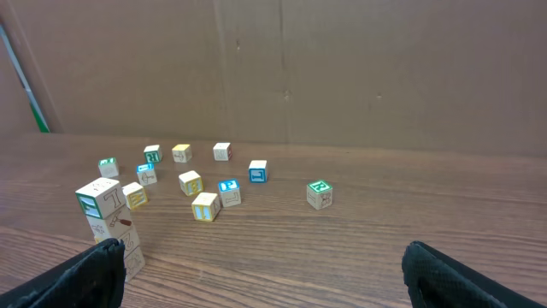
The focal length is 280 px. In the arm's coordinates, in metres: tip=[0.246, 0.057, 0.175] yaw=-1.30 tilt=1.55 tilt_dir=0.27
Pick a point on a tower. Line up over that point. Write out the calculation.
Tower: at (105, 224)
Spot straight below the gripper: below the picture
Error right in the picture ≈ -0.179 m
Error up in the picture ≈ 0.154 m
Picture right, in the arm's axes = (cos(yaw), sin(yaw)) = (cos(-1.30), sin(-1.30)) = (0.267, -0.964)
Picture up, in the arm's axes = (-sin(yaw), cos(yaw)) = (0.964, 0.267)
Move = error right × picture right + error up × picture up = -0.179 × (0.267, -0.964) + 0.154 × (0.964, 0.267) = (0.101, 0.214) m
Target = tip + move = (0.246, 0.057) + (0.101, 0.214) = (0.347, 0.271) m
Distance to move = √(0.101² + 0.214²) = 0.237 m
Lined up to begin with (within 0.02 m)? 0.237 ≥ 0.02, so no
